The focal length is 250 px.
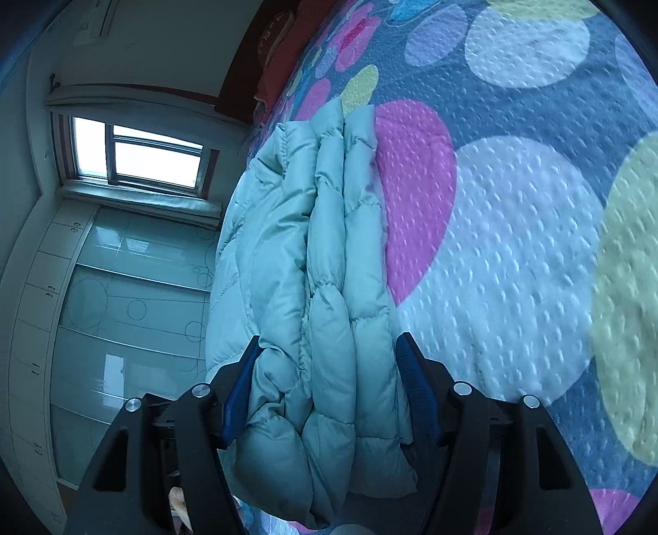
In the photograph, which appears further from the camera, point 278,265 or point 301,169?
point 301,169

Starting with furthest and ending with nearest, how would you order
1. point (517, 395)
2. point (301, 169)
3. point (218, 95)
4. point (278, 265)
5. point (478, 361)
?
point (218, 95) → point (301, 169) → point (278, 265) → point (478, 361) → point (517, 395)

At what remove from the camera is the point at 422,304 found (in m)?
0.138

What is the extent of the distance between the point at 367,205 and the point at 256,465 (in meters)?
0.149

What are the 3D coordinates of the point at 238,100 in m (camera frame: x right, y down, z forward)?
(-0.686, -1.269, 1.408)

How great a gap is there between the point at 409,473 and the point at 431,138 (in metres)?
0.208

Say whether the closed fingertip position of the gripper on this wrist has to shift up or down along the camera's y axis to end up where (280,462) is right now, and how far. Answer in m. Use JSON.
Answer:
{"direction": "down", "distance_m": 0.044}

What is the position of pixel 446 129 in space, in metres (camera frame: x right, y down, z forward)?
(0.074, -0.095, 0.132)

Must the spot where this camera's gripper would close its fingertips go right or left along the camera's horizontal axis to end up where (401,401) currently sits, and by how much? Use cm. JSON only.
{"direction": "right", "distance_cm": 3.3}

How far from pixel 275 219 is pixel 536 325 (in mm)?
152

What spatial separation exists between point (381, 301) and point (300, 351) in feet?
0.157

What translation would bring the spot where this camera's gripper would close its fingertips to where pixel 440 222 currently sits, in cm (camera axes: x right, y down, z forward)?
(6.0, -6.7, 0.5)

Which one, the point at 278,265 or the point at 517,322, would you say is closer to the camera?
the point at 517,322

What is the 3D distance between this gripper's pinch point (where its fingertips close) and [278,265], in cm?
5.3

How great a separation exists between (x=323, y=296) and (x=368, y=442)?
0.079 meters

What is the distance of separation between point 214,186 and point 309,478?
2.557 m

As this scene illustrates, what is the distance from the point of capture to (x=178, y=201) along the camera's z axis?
2.103 m

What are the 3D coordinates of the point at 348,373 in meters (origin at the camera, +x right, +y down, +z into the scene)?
(0.007, 0.045, 0.109)

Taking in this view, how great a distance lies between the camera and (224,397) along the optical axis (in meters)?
0.075

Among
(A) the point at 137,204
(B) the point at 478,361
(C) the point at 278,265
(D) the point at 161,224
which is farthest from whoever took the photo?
(D) the point at 161,224

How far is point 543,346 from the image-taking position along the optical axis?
0.073m

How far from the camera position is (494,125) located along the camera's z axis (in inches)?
3.93

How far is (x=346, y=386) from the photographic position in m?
0.107

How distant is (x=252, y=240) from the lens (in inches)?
6.48

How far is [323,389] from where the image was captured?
0.351 ft

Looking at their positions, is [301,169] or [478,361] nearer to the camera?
[478,361]

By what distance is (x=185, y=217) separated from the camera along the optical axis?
222.2 cm
